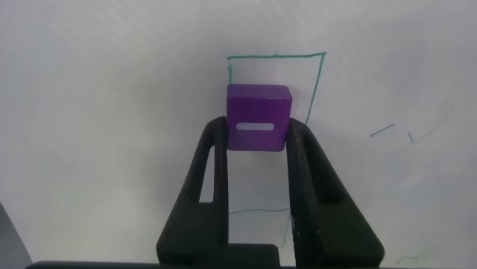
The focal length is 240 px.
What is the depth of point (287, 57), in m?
0.116
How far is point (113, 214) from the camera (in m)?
0.181
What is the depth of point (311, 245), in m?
0.072
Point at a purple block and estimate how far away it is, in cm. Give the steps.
Position in the image: (258, 103)
Opposite edges: (258, 150), (259, 84)
Size in the image = sqrt((259 - 258)**2 + (150 - 84)**2) = 66 px
Actual size ~ 3.3 cm
Distance from the camera = focal length * actual size / size in the image = 240 * 3.3 / 66 = 12.0 cm
